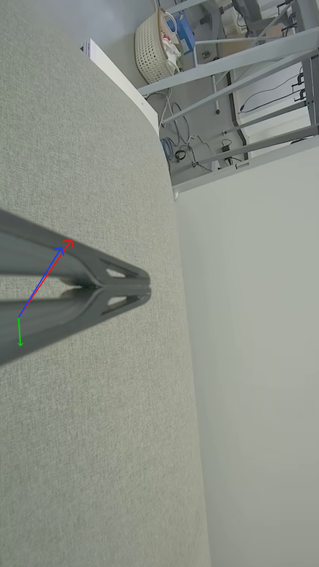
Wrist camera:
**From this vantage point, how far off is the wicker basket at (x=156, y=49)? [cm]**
115.8 cm

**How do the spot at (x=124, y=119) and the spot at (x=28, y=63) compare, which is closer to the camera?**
The spot at (x=28, y=63)

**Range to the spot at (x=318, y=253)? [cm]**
59.3 cm

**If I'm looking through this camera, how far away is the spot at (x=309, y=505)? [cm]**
54.6 cm

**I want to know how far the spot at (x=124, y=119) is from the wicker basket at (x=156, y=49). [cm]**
109.4 cm

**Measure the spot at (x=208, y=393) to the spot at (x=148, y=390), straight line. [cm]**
40.1 cm

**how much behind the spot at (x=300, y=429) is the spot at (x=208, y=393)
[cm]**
12.1 cm

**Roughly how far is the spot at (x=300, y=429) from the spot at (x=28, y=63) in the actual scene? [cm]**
75.6 cm

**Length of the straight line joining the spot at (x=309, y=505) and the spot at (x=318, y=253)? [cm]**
52.6 cm

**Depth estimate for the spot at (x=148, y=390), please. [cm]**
34.7 cm

